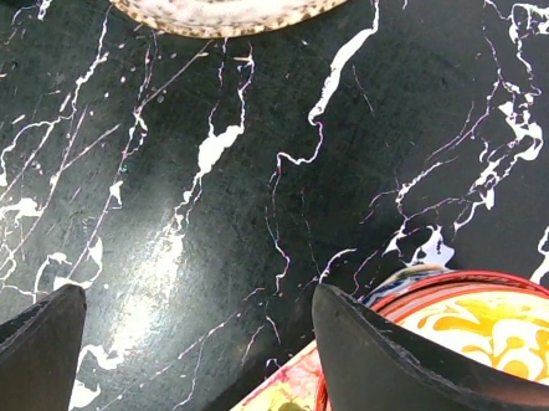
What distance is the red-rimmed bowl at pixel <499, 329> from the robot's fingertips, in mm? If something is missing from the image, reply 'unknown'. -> 149
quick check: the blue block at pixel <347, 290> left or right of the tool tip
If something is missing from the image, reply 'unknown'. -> unknown
